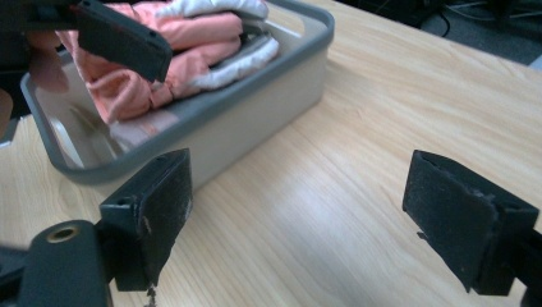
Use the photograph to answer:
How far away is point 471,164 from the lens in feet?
0.818

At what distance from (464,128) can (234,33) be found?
0.821ft

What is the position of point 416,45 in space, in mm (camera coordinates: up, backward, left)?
(145, -370, -195)

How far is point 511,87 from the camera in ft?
0.988

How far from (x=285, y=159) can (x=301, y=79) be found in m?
0.079

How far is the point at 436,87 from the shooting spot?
315 mm

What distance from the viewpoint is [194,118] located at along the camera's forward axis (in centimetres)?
20.3

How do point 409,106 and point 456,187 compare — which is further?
point 409,106

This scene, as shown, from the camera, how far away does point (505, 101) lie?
0.290 m

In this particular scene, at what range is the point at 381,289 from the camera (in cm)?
19.6

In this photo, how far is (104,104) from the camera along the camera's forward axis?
257mm

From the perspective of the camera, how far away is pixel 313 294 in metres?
0.199

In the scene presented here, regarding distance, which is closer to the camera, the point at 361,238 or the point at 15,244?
the point at 361,238

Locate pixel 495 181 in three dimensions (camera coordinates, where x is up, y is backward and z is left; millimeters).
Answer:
(-24, -237, -193)

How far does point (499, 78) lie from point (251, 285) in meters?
0.346

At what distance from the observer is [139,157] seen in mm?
191

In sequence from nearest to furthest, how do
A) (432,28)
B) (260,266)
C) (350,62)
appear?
(260,266), (350,62), (432,28)

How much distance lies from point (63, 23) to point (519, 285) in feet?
0.992

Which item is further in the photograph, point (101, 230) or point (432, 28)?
point (432, 28)

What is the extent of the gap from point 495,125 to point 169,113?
325mm

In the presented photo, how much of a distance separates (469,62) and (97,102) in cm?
41.7

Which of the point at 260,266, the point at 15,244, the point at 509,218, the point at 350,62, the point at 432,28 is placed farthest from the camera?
the point at 432,28

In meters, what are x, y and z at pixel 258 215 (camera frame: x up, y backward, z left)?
(-0.054, -0.243, 0.010)
